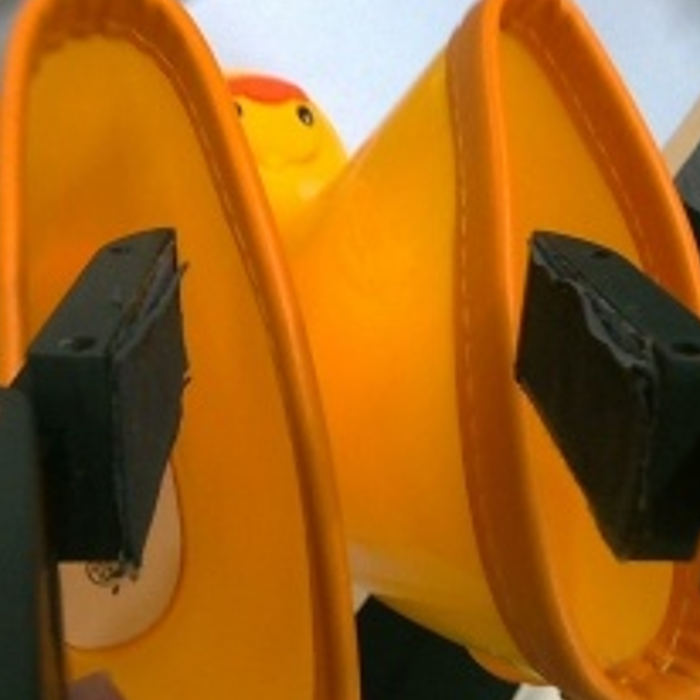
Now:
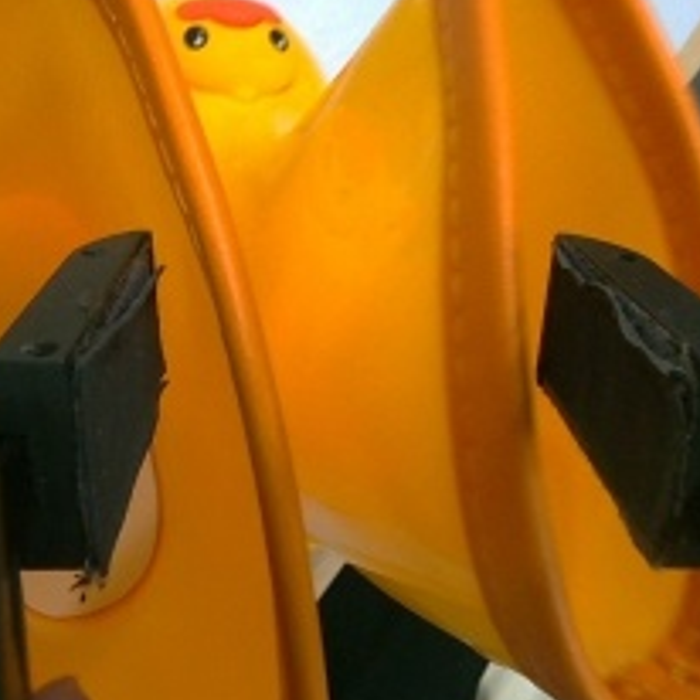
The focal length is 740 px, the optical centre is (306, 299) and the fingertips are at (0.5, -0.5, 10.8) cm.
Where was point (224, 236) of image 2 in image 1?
[277, 264]
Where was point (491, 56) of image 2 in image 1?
[496, 126]
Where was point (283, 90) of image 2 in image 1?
[308, 159]
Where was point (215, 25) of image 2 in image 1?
[249, 101]
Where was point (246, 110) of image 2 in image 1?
[275, 176]
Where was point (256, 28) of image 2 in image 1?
[285, 105]
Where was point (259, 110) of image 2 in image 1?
[287, 177]
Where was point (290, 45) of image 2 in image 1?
[315, 120]
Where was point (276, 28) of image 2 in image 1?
[303, 105]
